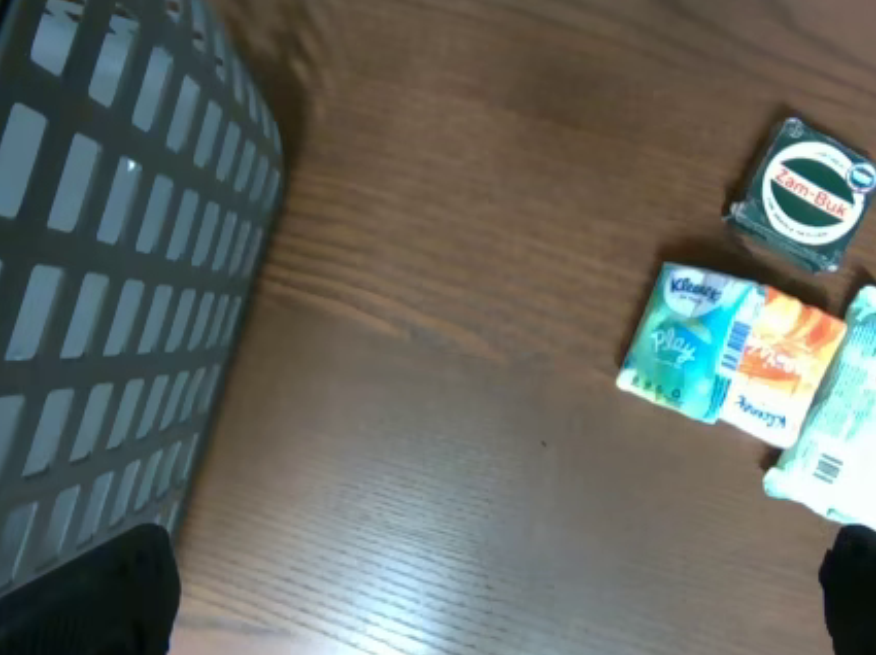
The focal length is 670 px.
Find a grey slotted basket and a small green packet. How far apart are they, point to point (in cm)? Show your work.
Grey slotted basket: at (23, 396), depth ≈ 18.8 cm
Small green packet: at (815, 182), depth ≈ 35.8 cm
Difference across the image ≈ 32.1 cm
Depth difference = 35.8 - 18.8 = 17.0 cm
Distance = sqrt(difference across the image^2 + depth difference^2) = sqrt(32.1^2 + 17.0^2) = 36.3 cm
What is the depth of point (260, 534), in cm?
38.1
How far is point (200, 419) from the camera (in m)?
0.354
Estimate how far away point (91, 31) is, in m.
0.169
